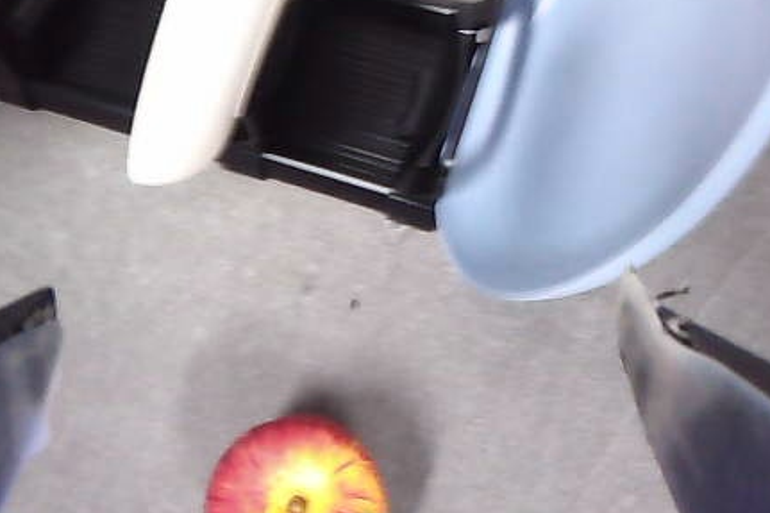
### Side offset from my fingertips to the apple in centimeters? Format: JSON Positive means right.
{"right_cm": -1.9}

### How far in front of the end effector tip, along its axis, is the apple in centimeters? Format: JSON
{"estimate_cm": 12.4}

